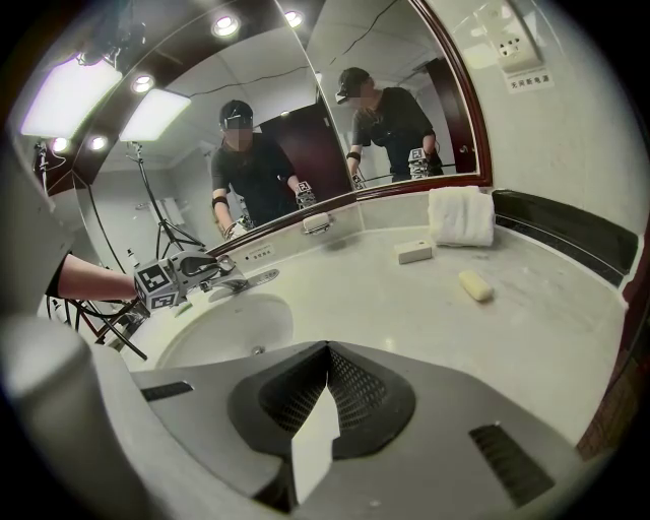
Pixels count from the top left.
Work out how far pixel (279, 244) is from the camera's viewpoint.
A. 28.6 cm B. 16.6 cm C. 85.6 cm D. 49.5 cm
D
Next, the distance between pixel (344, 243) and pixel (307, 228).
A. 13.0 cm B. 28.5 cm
A
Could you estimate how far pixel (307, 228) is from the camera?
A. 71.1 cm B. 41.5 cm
B
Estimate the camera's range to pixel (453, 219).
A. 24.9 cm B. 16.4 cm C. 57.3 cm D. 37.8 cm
A
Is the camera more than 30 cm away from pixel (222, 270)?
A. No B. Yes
B
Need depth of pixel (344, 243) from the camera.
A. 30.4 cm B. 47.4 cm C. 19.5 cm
B
